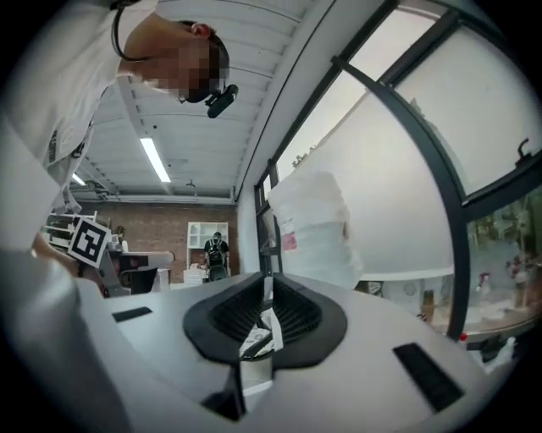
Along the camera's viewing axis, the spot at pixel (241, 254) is 2.9 meters out.
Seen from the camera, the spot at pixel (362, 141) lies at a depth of 0.7 meters.
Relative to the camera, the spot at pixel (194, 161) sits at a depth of 2.2 meters.
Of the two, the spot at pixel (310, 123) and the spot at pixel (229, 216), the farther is the spot at pixel (229, 216).
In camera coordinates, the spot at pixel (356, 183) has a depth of 0.8 meters.
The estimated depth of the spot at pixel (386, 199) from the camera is 0.6 meters.
